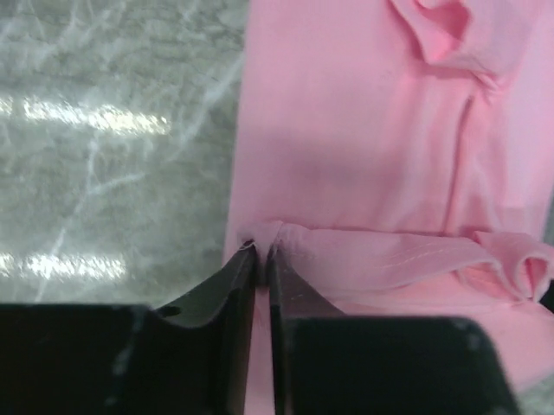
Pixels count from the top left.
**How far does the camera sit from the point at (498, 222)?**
212 mm

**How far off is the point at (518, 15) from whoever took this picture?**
175 mm

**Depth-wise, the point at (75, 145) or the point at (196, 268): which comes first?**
the point at (75, 145)

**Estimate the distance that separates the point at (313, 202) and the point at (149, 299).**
103 mm

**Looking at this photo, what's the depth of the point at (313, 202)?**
188 mm

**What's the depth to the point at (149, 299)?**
181 mm

